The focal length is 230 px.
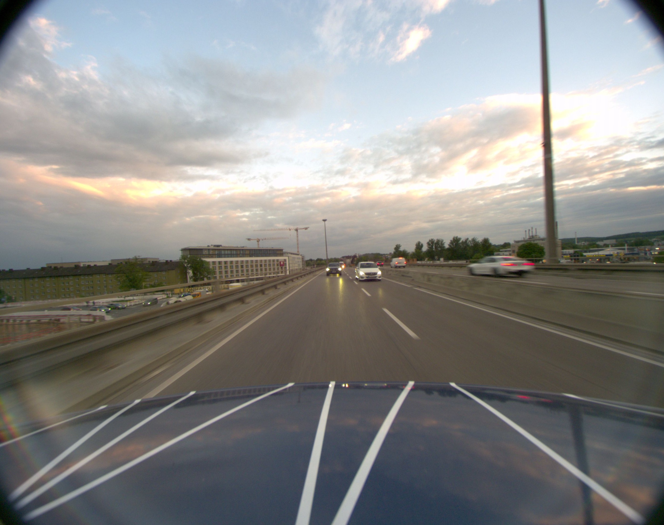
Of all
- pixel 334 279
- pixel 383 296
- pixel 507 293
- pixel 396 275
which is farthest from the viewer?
pixel 334 279

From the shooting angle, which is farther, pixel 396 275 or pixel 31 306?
pixel 31 306

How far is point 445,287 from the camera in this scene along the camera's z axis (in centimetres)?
1161

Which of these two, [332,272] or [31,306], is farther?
[31,306]

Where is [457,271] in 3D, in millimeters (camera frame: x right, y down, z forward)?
(13224, 686, 24742)

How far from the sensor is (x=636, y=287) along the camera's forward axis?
9.64 meters

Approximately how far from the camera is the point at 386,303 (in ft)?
29.4

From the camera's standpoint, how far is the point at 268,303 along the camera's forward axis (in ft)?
30.9

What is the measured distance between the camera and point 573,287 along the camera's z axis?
10213 mm

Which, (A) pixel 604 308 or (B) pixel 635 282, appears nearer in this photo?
(A) pixel 604 308

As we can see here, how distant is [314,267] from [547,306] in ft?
113

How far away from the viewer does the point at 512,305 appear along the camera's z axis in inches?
285

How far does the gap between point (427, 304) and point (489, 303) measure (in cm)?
197

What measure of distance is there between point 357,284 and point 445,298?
24.9 feet

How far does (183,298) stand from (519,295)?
71.6 m

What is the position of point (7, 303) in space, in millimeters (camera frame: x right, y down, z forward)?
(-104776, 12439, 75041)

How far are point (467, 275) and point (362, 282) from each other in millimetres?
8741

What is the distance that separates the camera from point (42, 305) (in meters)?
66.0

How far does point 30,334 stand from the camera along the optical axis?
5012cm

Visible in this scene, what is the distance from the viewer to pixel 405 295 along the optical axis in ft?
35.6

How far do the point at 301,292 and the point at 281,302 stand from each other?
10.8 feet

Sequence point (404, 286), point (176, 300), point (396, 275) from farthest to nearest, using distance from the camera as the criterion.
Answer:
point (176, 300) → point (396, 275) → point (404, 286)

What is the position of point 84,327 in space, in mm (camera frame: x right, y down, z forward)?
(-51244, 12871, 48057)
